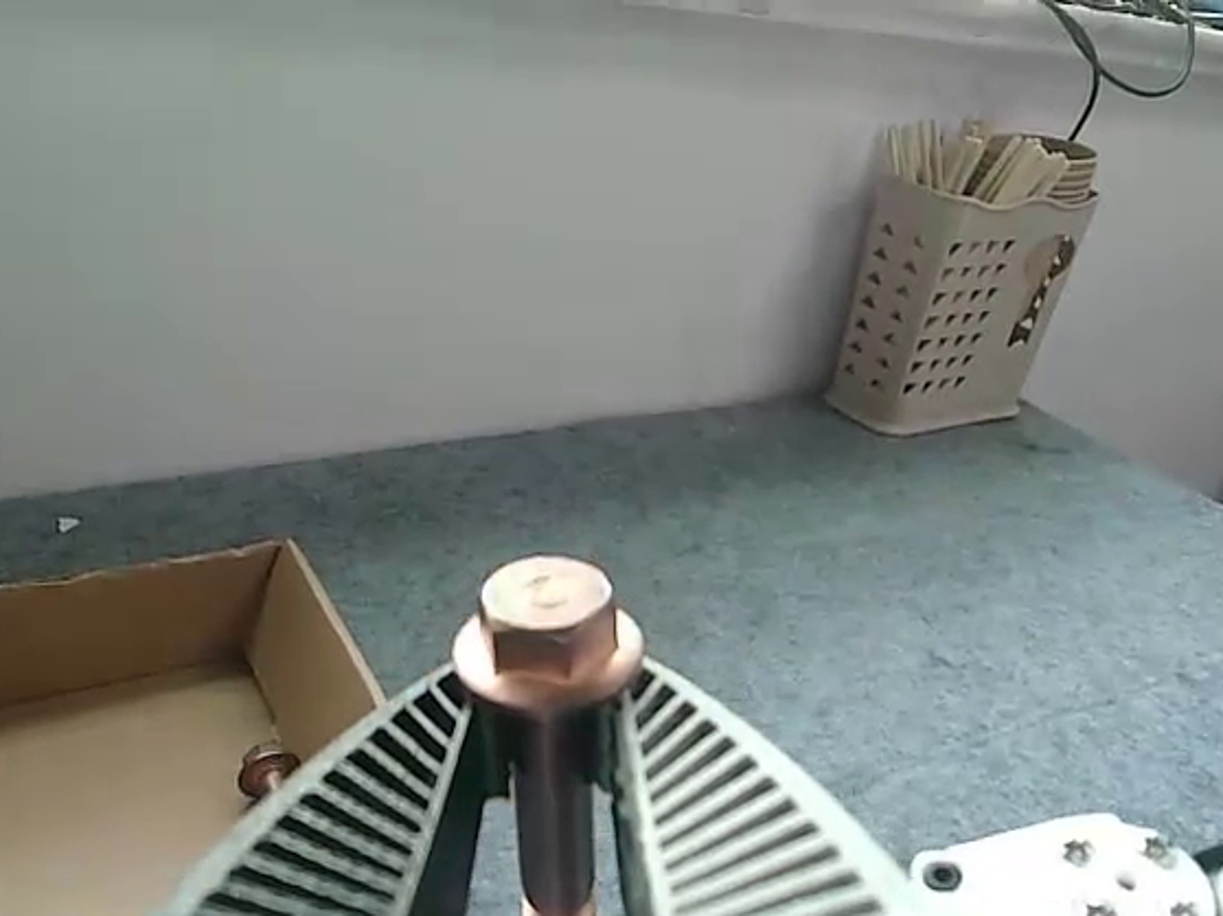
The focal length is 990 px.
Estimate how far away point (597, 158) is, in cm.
52.8
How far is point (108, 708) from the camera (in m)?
0.359
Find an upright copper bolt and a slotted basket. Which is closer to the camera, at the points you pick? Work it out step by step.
Upright copper bolt: at (557, 879), depth: about 12.8 cm
Slotted basket: at (969, 272), depth: about 61.2 cm
Comparison: 12.8 < 61.2
Closer: upright copper bolt
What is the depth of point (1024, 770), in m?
0.401
